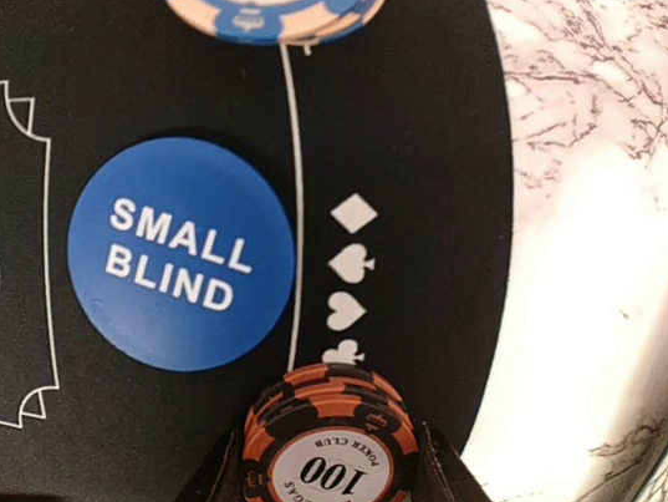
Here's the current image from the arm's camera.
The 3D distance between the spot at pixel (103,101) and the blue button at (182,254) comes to 0.037 meters.
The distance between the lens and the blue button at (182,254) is 0.083 meters.
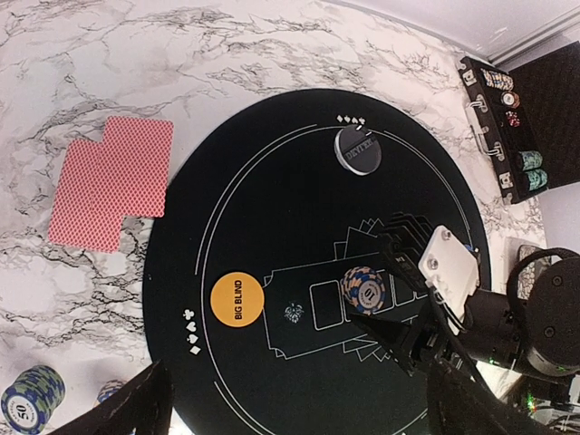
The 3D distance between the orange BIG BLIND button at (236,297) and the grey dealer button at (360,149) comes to 0.209 meters.
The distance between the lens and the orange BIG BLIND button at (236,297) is 0.261 meters.
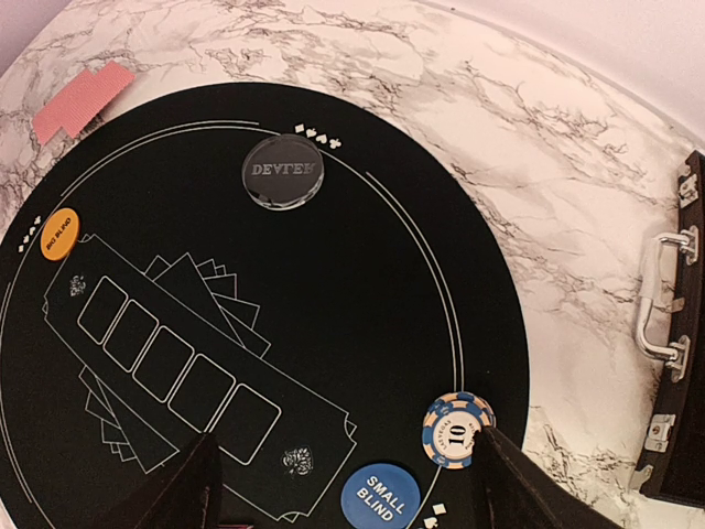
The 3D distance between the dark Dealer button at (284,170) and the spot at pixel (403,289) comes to 0.119 meters.
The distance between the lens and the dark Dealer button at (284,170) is 0.268 meters.
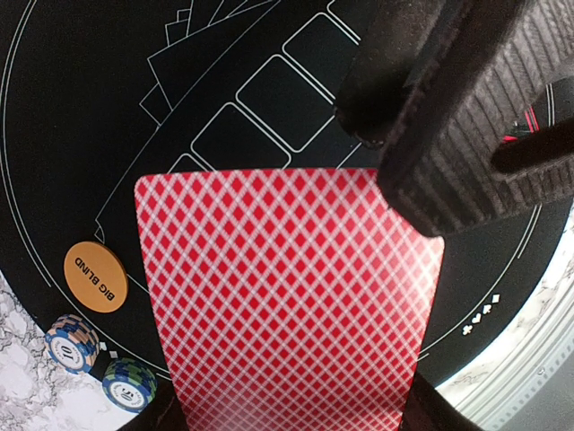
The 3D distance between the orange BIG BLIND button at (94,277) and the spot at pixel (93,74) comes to 0.123 meters.
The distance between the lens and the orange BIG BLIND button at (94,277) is 0.160 meters.
